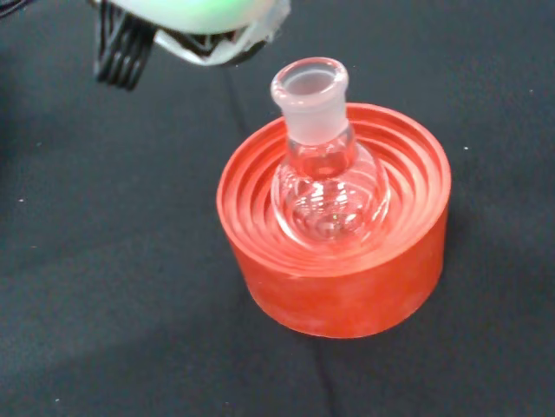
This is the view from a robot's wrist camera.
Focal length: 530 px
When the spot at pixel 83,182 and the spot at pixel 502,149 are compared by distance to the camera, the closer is the spot at pixel 502,149.
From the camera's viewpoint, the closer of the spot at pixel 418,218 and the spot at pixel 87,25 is the spot at pixel 418,218.
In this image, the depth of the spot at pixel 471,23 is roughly 35.2 centimetres.
